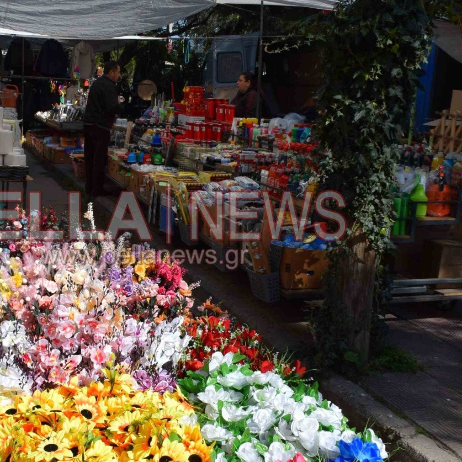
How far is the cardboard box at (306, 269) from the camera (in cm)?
463.3
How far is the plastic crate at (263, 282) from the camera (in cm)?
479.7
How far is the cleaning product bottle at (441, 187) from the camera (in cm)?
509.8
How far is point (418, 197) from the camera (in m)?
4.910
